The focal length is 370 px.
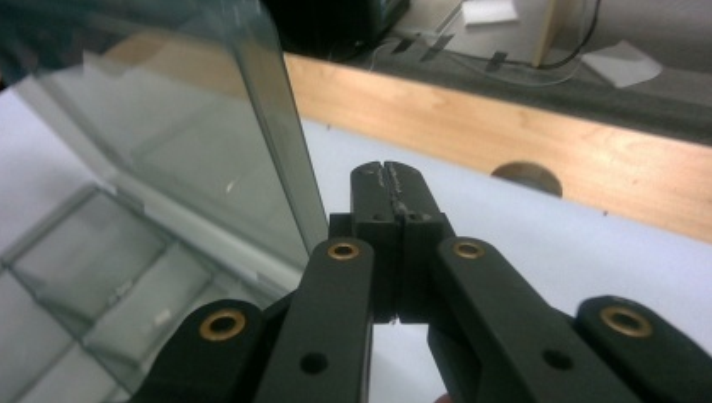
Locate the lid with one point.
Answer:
(167, 126)

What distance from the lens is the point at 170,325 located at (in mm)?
214

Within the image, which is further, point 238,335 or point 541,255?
point 541,255

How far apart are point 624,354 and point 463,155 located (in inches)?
9.80

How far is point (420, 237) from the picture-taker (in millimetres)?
84

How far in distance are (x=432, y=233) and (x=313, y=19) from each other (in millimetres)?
1596

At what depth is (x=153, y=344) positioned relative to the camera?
0.209 m

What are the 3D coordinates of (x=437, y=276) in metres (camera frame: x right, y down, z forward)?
(0.017, 0.016, 0.078)

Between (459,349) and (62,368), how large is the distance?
0.797 ft

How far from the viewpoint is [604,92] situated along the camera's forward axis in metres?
1.292

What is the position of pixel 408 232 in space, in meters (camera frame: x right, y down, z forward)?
(0.012, 0.007, 0.084)

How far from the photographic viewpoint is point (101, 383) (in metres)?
0.201

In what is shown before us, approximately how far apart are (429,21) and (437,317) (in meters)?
1.943

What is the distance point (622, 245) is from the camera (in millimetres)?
204

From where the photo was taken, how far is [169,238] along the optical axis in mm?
249

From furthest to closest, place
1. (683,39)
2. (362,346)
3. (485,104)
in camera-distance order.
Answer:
(683,39), (485,104), (362,346)

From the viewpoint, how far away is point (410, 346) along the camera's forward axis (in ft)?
0.625

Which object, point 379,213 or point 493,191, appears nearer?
point 379,213
